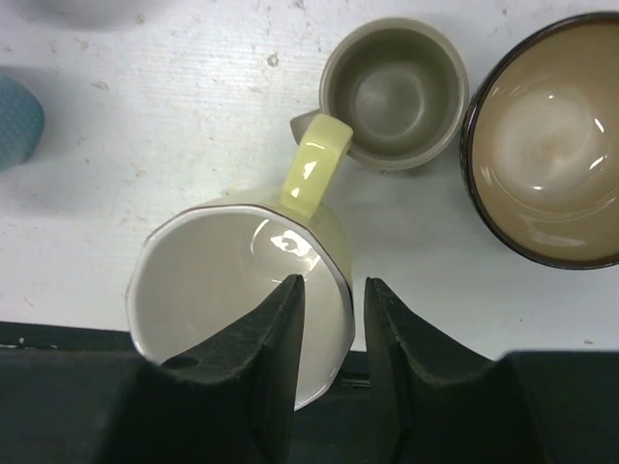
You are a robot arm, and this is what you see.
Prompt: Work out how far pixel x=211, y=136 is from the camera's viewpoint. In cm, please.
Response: Roughly 25.3 cm.

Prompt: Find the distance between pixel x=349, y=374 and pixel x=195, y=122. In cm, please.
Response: I get 18.9 cm.

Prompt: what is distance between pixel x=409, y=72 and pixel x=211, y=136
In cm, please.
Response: Around 12.0 cm.

